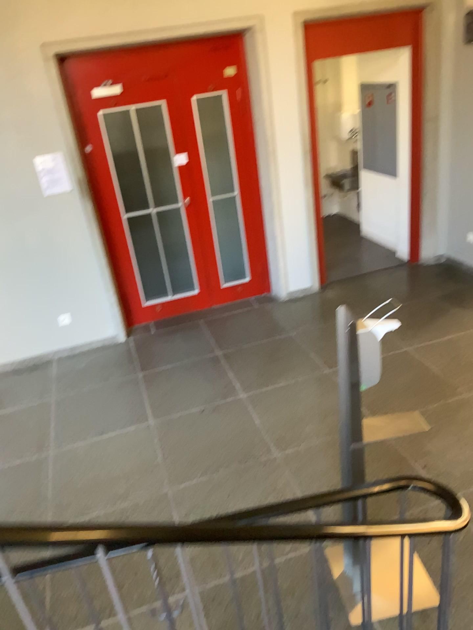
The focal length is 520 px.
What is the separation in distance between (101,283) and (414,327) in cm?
271

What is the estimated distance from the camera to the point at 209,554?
2.46m

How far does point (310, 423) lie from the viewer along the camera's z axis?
3.39 m

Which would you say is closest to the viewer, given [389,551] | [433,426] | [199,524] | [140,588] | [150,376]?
[199,524]

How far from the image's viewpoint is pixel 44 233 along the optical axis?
433 cm

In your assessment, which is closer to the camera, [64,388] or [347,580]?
[347,580]

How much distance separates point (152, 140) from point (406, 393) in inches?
114

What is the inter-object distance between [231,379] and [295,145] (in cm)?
215

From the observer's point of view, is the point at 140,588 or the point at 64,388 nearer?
the point at 140,588

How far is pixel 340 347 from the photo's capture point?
1.94 metres

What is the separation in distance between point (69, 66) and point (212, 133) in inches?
49.7

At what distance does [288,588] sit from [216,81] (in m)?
3.85

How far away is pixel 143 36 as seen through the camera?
3.99 m

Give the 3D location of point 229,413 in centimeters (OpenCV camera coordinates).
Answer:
(-4, 72, 361)

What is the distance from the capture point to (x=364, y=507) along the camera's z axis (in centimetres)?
267

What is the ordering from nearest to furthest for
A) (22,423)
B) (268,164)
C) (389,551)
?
(389,551) → (22,423) → (268,164)

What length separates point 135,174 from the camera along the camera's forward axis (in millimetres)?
4578

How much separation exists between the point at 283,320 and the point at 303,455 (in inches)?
72.8

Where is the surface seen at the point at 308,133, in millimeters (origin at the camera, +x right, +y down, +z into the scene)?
(644, -1557, 4660)

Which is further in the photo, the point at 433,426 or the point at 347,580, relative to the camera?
the point at 433,426

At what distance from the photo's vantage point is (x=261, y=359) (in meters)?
4.21

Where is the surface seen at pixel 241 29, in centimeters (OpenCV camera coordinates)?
(5, -225, 424)

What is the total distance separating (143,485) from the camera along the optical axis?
310cm
